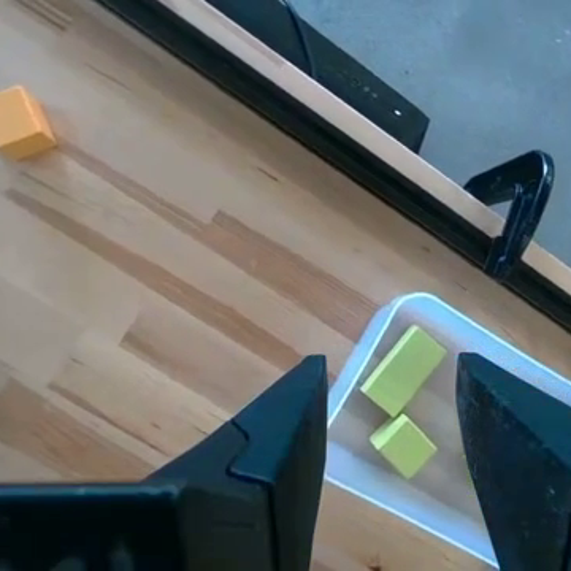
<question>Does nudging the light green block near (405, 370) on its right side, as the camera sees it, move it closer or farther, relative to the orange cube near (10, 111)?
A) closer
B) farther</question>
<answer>A</answer>
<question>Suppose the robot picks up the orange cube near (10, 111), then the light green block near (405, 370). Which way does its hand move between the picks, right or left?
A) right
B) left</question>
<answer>A</answer>
